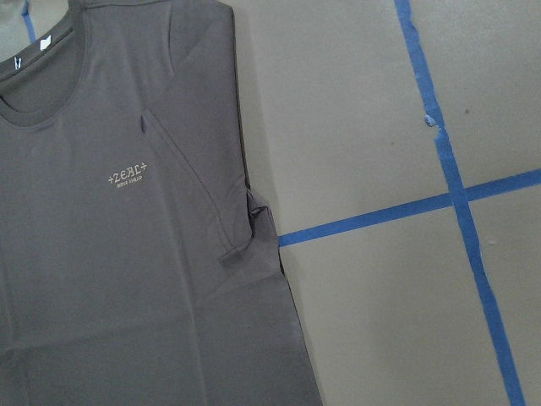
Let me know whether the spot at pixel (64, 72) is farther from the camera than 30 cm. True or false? True
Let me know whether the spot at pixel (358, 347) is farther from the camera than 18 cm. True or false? True
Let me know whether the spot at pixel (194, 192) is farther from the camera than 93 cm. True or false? False
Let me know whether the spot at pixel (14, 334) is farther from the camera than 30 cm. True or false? True
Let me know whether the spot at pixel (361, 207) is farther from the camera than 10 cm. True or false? True
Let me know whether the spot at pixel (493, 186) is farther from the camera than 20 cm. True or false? True
